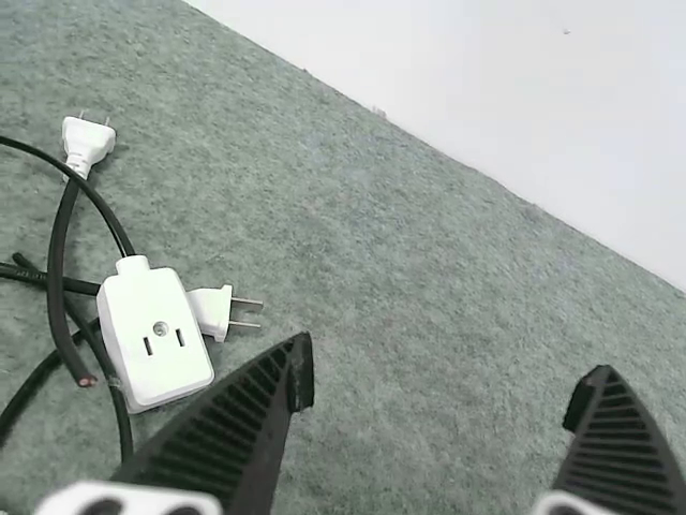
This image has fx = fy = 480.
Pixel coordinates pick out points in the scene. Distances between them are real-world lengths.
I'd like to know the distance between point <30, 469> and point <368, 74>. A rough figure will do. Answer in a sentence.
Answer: The direct distance between point <30, 469> and point <368, 74> works out to 15 inches.
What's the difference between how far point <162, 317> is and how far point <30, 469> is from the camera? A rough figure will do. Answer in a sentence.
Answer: The additional distance from the camera to point <162, 317>, beyond point <30, 469>, is 2 inches.
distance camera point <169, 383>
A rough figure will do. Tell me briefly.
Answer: The depth at point <169, 383> is 7 inches.
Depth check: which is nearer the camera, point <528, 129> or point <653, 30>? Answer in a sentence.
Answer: From the camera's viewpoint, the closer of point <528, 129> and point <653, 30> is point <653, 30>.
